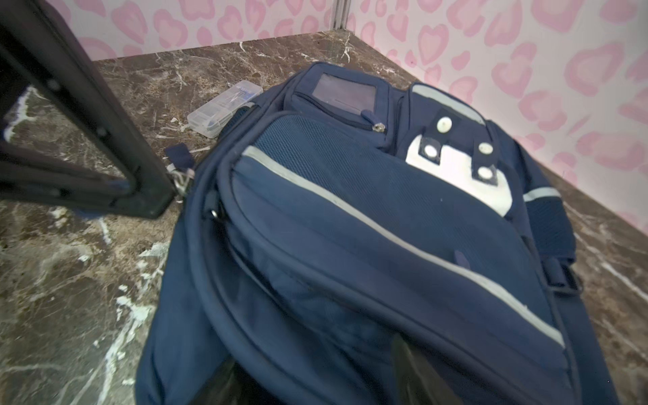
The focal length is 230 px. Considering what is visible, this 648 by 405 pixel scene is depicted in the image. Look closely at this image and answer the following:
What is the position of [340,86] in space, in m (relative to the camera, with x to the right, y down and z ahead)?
(0.025, -0.145, 0.304)

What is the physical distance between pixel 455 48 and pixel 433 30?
64mm

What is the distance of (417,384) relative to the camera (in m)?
0.068

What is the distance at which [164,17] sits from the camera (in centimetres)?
45.8

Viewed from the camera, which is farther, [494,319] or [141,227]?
[141,227]

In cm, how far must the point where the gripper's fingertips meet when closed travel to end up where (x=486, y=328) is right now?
10.4

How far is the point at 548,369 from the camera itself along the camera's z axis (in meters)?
0.132

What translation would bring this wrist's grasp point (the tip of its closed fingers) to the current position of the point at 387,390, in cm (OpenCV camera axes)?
(3.0, 2.6, 0.5)

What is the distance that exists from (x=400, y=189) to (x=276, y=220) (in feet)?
0.372

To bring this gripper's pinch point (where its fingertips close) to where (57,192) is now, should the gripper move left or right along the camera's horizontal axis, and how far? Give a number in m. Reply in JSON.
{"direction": "left", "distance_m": 0.091}

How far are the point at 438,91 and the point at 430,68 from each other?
26.0 centimetres

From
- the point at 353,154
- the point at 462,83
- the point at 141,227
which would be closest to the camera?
the point at 353,154

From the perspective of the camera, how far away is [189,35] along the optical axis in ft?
1.646

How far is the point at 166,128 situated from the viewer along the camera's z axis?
0.317 meters

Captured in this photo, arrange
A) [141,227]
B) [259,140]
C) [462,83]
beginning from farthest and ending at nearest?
[462,83], [141,227], [259,140]

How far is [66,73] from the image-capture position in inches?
2.73

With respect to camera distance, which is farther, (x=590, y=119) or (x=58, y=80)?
(x=590, y=119)

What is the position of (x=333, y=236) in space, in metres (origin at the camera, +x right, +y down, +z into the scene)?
(0.007, 0.017, 0.124)

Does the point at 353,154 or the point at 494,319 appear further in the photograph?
the point at 353,154

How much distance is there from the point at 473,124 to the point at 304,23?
1.829ft

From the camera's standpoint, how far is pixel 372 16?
1.938 feet

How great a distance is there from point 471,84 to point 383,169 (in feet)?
1.419

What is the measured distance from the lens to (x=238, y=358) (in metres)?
0.077

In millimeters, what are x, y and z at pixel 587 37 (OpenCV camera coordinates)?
(392, -228, 334)

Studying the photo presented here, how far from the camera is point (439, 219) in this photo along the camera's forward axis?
182 mm

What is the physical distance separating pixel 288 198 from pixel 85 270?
21.5 centimetres

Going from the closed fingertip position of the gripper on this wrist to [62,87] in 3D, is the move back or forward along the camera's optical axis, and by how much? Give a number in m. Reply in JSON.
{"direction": "back", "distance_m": 0.025}
